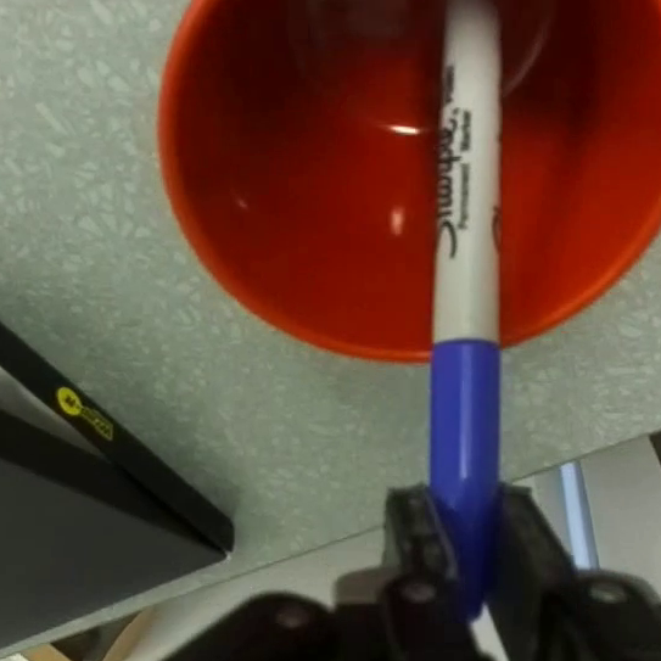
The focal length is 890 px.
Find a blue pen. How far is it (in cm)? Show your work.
Pixel: (464, 360)
Opposite edges: (433, 307), (498, 308)
Apparent span = sqrt((498 - 433)^2 + (308 - 307)^2) = 65 px
Real span ≈ 1.2 cm
Depth = focal length * real span / apparent span = 890 * 1.2 / 65 = 16.4 cm
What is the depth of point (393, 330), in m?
0.176
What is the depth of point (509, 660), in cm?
14.8
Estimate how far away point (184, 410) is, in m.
0.326
